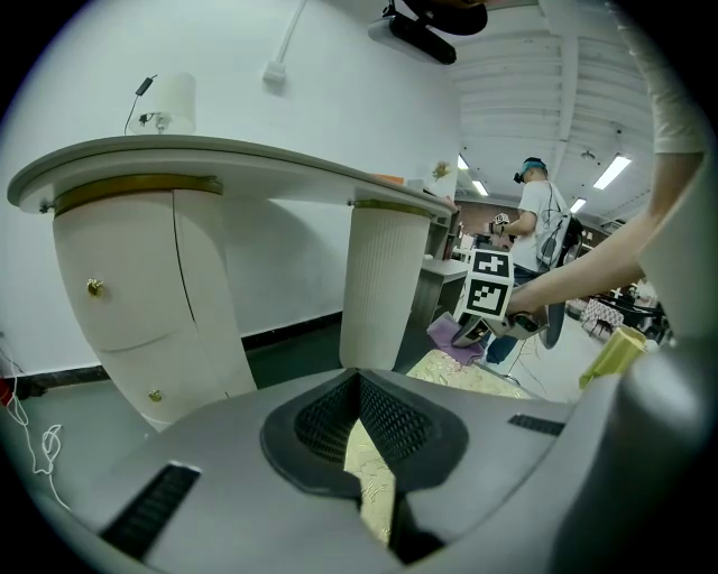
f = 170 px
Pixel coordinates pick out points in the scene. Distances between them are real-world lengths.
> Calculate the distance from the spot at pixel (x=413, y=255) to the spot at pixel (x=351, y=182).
32.8 centimeters
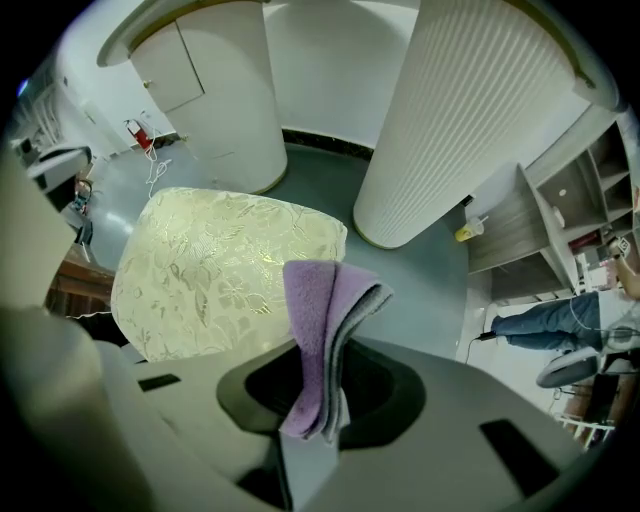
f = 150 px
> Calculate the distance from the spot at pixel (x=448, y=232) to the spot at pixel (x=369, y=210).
52.3 centimeters
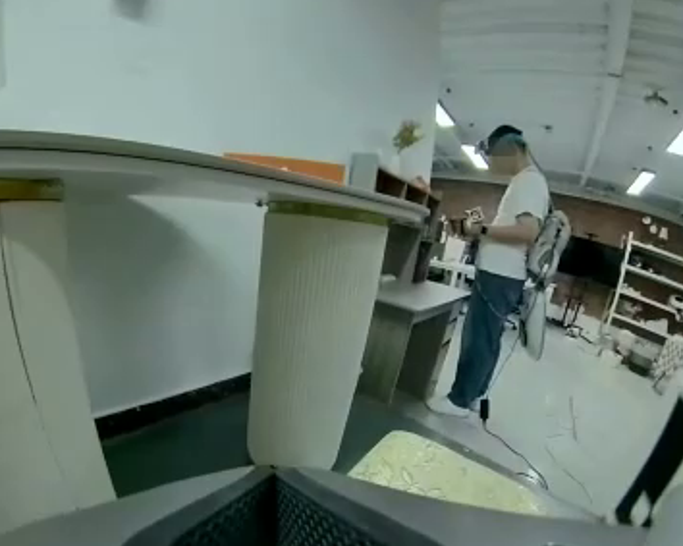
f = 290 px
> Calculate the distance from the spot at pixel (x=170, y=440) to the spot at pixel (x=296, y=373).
52.5 centimeters
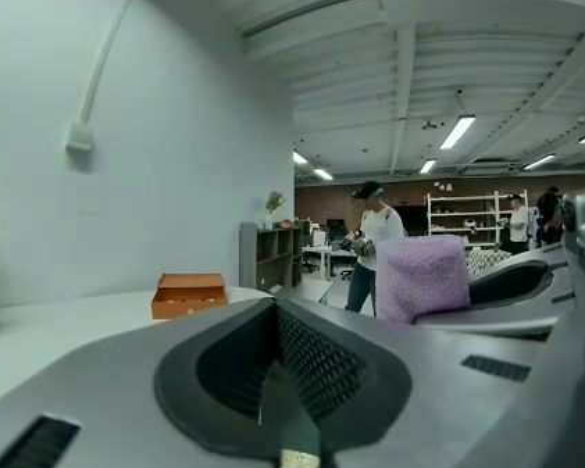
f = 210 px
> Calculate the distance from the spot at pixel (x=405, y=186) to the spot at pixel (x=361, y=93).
365.5 centimeters
